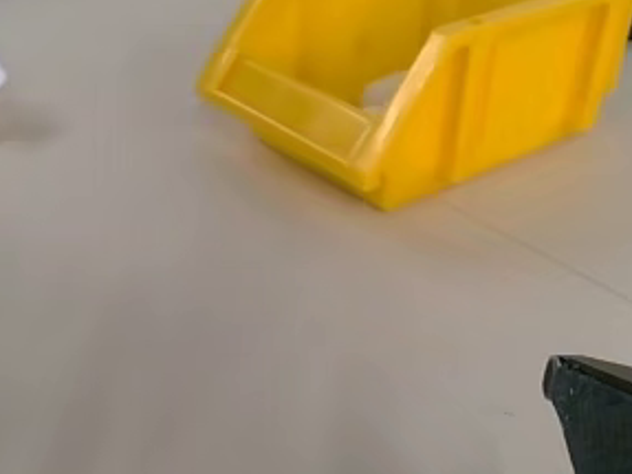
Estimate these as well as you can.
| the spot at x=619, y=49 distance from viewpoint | 0.452 m |
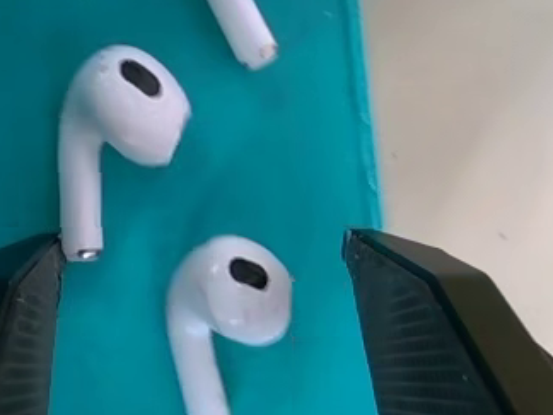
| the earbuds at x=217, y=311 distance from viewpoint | 0.103 m |
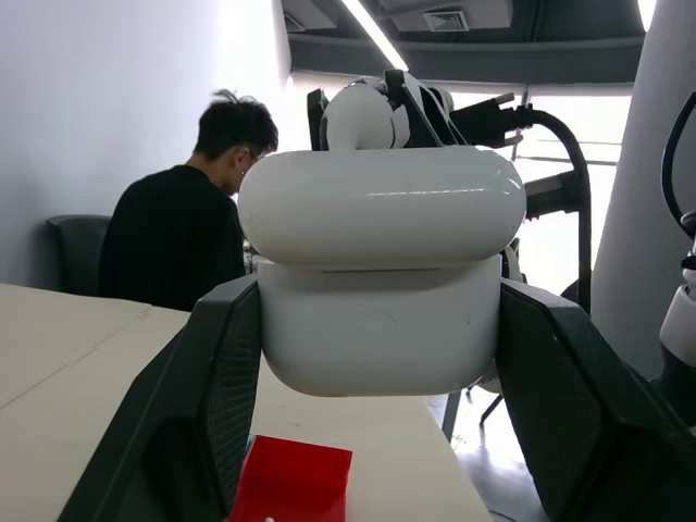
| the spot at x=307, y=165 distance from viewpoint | 0.078 m |
